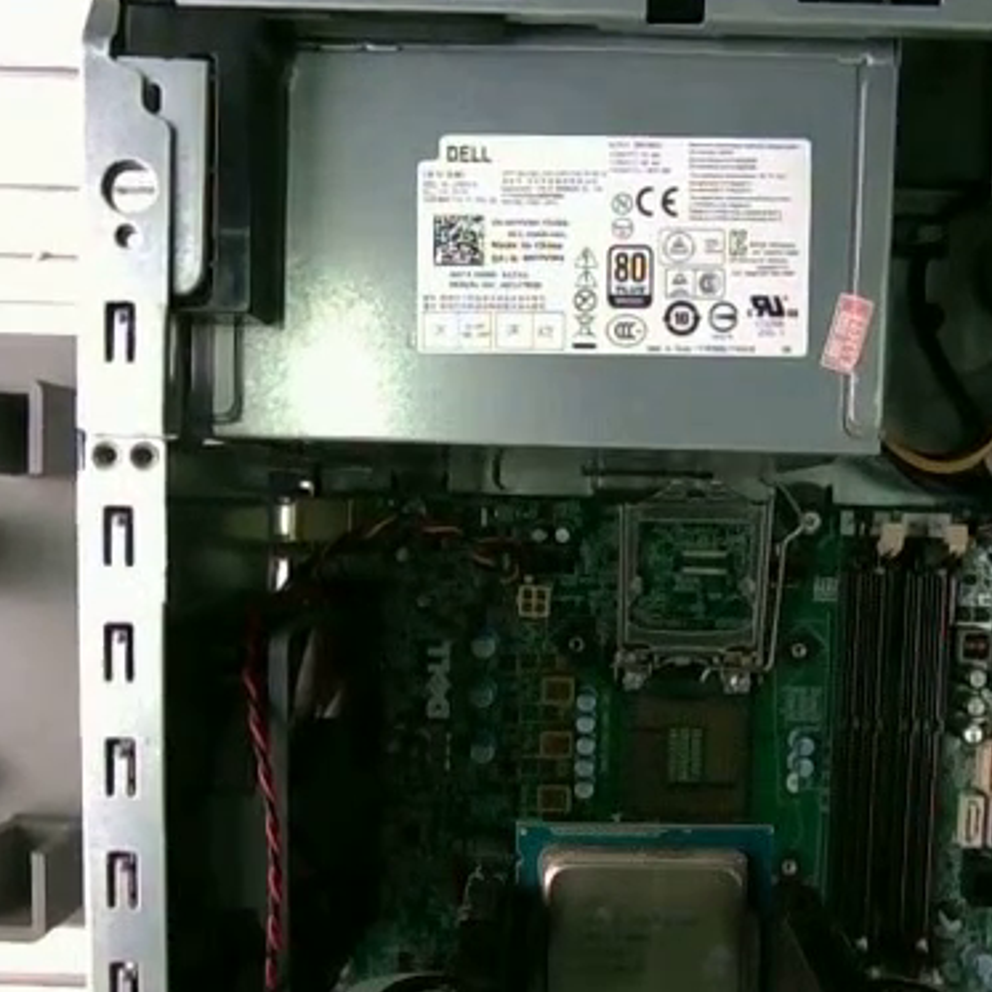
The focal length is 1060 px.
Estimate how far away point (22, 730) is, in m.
0.371
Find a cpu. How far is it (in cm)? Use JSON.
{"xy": [639, 953], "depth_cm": 15.4}
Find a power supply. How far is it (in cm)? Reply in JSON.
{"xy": [554, 248], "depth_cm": 20.8}
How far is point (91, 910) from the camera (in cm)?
20.3
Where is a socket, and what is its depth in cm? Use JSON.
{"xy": [703, 581], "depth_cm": 35.4}
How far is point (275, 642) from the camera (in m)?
0.214
